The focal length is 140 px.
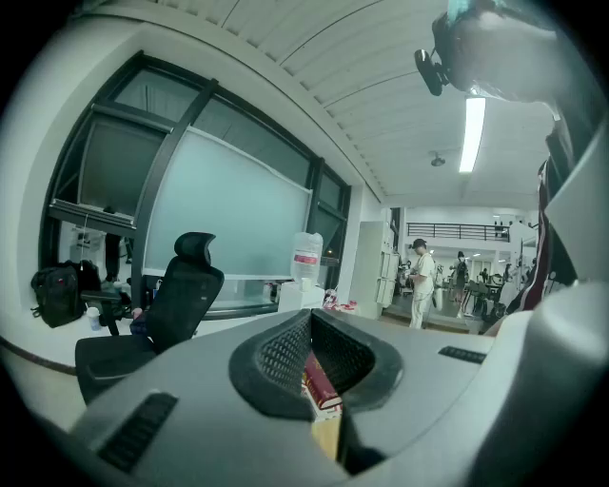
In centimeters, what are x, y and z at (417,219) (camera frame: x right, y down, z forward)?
(507.3, -105.5, 569.9)

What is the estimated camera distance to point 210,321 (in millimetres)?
1048

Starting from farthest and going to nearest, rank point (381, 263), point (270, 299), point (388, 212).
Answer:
1. point (388, 212)
2. point (381, 263)
3. point (270, 299)

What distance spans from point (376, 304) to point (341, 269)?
870 millimetres

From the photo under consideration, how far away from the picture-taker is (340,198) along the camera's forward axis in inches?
106.77

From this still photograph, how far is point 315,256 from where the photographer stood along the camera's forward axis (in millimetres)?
1205

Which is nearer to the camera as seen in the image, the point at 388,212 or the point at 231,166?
the point at 231,166

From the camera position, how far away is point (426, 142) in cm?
140.5

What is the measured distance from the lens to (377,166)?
229.9 cm

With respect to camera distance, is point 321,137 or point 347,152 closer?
point 321,137

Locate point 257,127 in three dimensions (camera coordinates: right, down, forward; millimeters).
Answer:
(-585, -1335, 1374)

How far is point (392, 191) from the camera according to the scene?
117.11 inches

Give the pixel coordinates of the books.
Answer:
[320, 381]

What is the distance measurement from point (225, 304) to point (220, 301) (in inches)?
2.53

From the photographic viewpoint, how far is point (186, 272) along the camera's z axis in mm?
649

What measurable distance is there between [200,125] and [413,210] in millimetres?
7788

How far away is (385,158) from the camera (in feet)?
6.62

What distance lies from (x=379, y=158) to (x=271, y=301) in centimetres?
278.2
